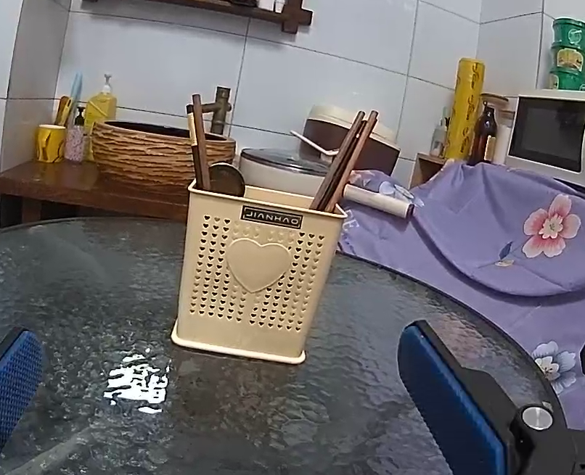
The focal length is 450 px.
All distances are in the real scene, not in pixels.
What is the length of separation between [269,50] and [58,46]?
2.241ft

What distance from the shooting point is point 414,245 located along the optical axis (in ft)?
3.387

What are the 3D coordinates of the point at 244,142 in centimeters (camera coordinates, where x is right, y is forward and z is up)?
(-15.5, 142.9, 31.0)

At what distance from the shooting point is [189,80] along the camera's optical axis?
1329mm

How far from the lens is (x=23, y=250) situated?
0.523 meters

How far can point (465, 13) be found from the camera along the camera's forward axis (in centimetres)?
148.0

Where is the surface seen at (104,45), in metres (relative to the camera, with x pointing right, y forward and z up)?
(-0.586, 1.228, 0.611)

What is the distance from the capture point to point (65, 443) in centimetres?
25.0

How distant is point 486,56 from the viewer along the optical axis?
1.467 metres

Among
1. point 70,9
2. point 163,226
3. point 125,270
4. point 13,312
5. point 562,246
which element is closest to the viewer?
point 13,312

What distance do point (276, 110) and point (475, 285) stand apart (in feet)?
2.798

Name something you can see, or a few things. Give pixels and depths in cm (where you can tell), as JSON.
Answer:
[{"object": "cream perforated utensil holder", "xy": [255, 273], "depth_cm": 39.8}, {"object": "purple floral cloth", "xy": [548, 240], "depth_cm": 90.3}, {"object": "round glass table", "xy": [149, 472]}, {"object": "microwave", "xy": [578, 140], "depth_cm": 96.2}, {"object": "dark spoon handle", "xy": [228, 179], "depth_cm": 42.2}, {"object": "woven basket", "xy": [161, 150], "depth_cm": 96.1}]

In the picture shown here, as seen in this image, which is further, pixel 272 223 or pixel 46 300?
pixel 46 300

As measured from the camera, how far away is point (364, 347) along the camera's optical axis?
0.498 m

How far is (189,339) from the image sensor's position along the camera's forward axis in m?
0.417

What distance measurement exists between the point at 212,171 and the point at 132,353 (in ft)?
0.617

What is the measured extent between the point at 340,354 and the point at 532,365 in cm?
27.2

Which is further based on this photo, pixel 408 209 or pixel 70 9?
pixel 70 9
